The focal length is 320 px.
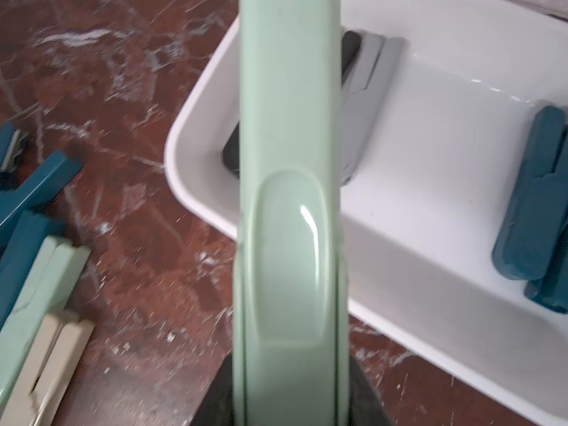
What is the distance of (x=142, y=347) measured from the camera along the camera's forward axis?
0.299m

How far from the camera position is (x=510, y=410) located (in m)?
0.256

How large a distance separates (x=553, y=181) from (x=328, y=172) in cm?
27.3

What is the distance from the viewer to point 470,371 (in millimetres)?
199

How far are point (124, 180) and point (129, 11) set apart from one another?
0.201m

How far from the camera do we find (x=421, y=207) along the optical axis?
28.5 centimetres

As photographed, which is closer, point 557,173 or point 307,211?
point 307,211

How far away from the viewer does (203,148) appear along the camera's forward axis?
0.925ft

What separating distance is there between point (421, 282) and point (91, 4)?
475 mm

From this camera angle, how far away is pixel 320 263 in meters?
0.072

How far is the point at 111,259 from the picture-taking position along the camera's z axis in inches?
12.48

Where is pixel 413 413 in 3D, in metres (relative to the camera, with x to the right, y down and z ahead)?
(0.104, 0.148, 0.265)

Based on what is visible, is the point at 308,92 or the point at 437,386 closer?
the point at 308,92

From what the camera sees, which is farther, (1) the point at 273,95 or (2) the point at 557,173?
(2) the point at 557,173

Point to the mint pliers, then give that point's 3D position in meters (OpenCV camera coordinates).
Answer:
(285, 98), at (0.000, -0.024, 0.068)

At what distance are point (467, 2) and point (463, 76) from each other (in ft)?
0.221

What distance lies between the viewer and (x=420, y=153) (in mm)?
293

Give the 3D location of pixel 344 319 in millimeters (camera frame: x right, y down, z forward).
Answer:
(14, 22, 74)
